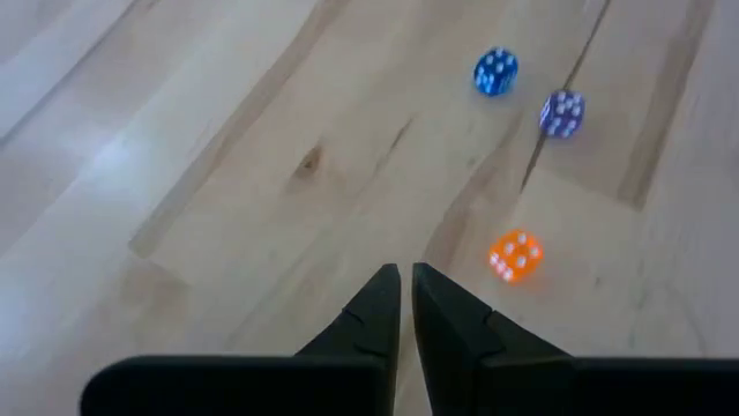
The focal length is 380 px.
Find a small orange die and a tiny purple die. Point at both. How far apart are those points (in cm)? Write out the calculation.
Small orange die: pixel (516, 253), depth ≈ 13.1 cm
Tiny purple die: pixel (562, 113), depth ≈ 14.9 cm
Difference across the image ≈ 6.0 cm
Depth difference = 14.9 - 13.1 = 1.8 cm
Distance = sqrt(difference across the image^2 + depth difference^2) = sqrt(6.0^2 + 1.8^2) = 6.3 cm
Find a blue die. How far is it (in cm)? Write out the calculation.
Location: (497, 69)
Edge pixels: (479, 62), (513, 83)
Size in the image = sqrt((513 - 479)^2 + (83 - 62)^2) = 40 px
Actual size ≈ 1.8 cm
Depth = focal length * actual size / size in the image = 380 * 1.8 / 40 = 17.1 cm
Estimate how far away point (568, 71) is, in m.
0.171
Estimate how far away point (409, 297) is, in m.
0.138
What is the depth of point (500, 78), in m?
0.160
